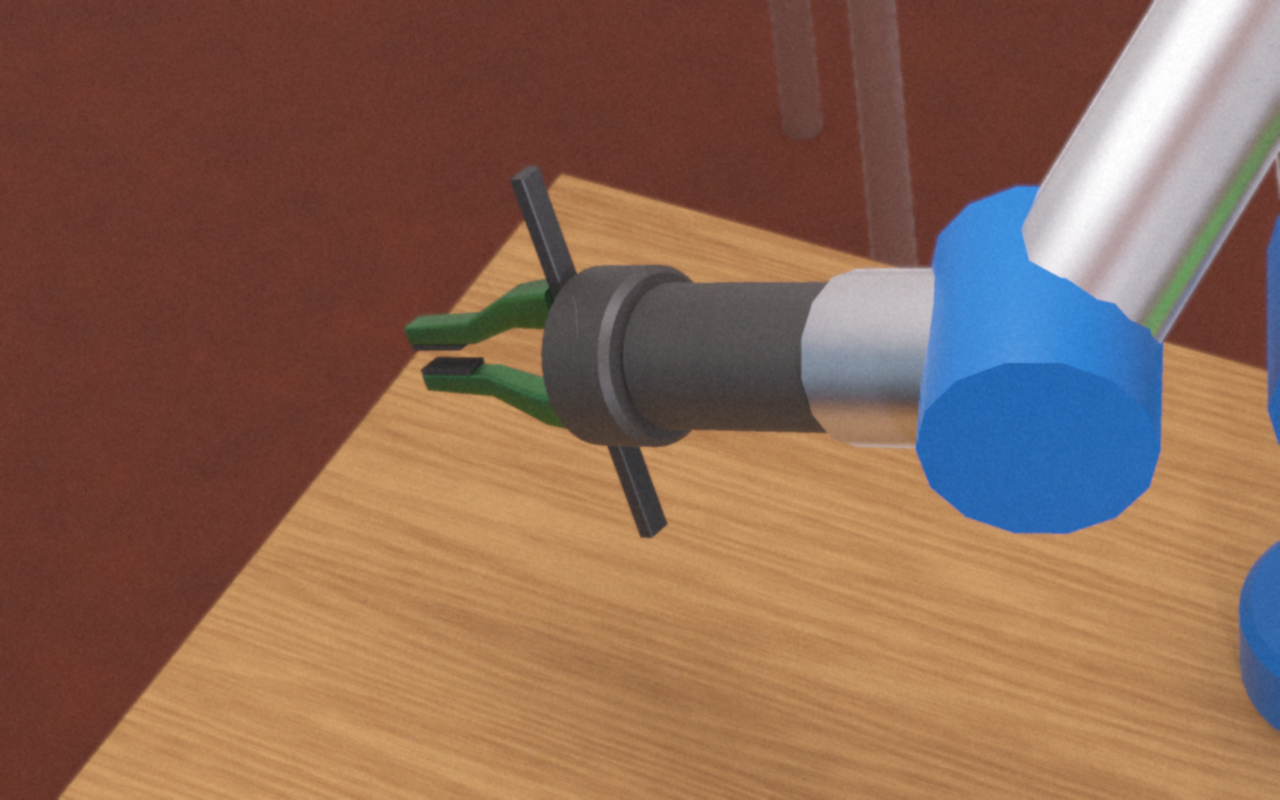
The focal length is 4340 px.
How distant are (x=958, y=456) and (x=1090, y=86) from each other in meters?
1.928

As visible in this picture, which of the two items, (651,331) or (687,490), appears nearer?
(651,331)

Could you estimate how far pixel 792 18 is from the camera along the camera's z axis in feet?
10.068

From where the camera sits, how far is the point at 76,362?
3.053 m

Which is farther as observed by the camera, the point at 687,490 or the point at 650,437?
the point at 687,490

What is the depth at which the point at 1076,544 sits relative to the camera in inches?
61.59

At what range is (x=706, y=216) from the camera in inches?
67.60

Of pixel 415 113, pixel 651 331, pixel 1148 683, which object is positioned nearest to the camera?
pixel 651 331

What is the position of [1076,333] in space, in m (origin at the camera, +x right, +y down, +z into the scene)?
(0.124, -0.019, 1.236)

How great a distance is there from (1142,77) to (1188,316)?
1.725 m

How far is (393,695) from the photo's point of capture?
1.546 meters

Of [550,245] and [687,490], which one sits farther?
[687,490]

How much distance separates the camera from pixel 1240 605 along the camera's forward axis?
1491 millimetres

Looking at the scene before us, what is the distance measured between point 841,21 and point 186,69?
1.628ft

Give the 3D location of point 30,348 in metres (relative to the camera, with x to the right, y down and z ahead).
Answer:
(-0.431, -0.036, 3.069)

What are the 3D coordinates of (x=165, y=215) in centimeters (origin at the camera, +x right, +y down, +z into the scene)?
(-34.6, -13.4, 316.0)

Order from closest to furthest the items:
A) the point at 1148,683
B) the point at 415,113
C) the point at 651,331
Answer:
the point at 651,331
the point at 1148,683
the point at 415,113

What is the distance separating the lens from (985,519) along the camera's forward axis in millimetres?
1272

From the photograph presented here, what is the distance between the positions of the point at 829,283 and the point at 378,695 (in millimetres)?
312

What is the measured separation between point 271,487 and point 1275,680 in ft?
5.063

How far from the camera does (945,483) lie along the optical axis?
126.3 centimetres

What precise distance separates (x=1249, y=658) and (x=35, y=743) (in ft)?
4.738

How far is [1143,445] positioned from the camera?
1245 mm
